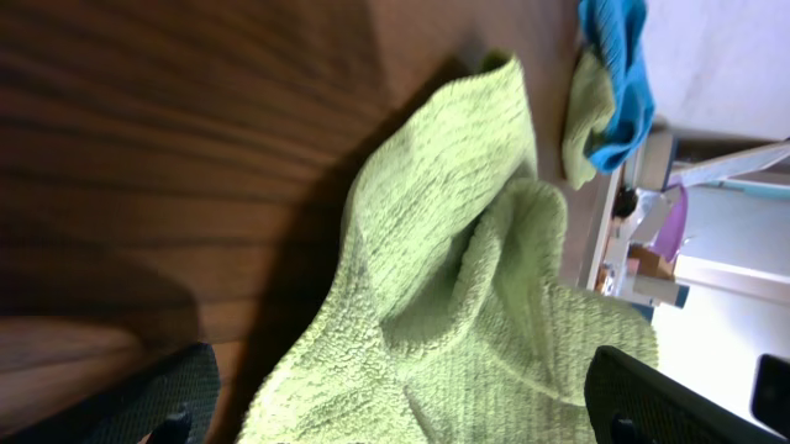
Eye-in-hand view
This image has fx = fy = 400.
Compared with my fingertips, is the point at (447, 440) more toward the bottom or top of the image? Bottom.
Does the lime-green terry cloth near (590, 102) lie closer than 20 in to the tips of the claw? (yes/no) Yes.
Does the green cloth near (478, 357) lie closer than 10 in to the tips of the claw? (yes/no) Yes.
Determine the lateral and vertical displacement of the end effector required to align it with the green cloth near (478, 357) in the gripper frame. Right 1.8 in and down 3.7 in.
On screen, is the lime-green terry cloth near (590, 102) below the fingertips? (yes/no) No.
